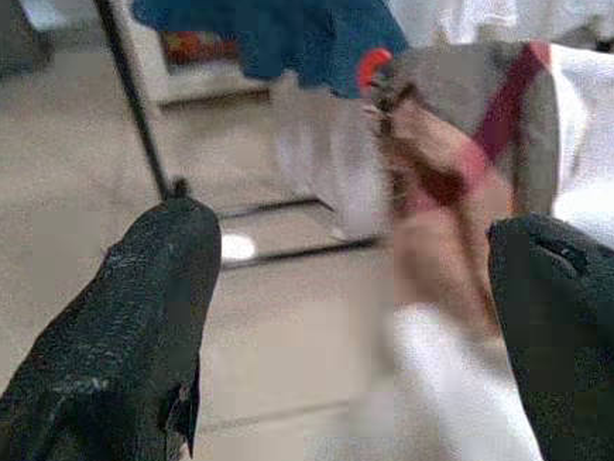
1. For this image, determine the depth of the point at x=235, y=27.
About 86.9 cm.
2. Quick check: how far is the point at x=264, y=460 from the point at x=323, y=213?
Close to 49.8 cm.
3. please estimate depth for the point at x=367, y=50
69.8 cm from the camera.
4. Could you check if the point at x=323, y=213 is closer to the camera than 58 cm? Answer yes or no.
No.
